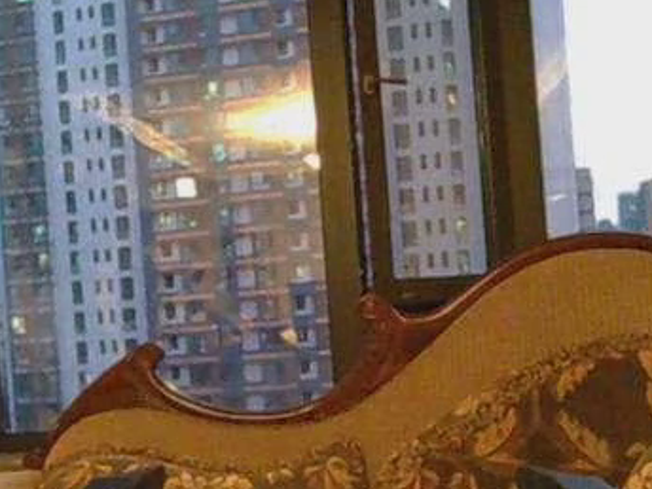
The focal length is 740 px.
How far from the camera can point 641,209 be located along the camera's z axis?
2.365 meters

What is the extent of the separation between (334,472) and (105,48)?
1774mm

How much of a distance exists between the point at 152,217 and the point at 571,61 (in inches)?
57.36

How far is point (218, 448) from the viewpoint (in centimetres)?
161.7

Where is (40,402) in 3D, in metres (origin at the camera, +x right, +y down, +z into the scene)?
(-1.004, 0.558, 2.560)

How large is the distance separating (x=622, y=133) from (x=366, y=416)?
1337mm

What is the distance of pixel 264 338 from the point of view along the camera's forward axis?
2.499 metres

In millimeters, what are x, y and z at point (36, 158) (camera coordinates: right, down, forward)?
(-1009, -300, 2609)

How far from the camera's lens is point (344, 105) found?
2506mm

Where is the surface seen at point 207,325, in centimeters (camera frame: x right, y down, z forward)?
(-40.2, 27.6, 252.1)

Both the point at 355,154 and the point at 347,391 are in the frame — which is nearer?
the point at 347,391

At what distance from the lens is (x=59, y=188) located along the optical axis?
2.596 meters

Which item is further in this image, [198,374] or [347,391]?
[198,374]

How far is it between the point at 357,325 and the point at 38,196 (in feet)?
3.944

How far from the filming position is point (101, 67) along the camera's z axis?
102.57 inches

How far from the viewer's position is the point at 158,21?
102.13 inches

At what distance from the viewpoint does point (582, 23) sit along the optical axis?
2420mm

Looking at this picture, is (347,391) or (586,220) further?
(586,220)

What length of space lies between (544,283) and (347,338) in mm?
947

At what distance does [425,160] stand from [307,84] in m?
0.479

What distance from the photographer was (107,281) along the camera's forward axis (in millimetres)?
2562
